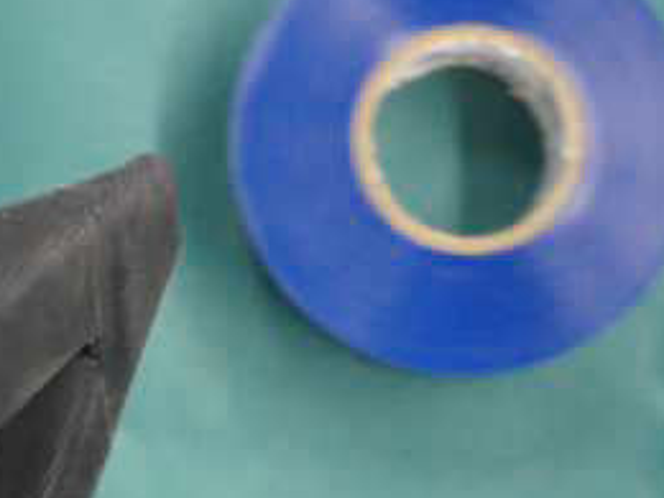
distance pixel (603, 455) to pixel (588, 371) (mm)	14
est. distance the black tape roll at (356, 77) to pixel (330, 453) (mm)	not in view
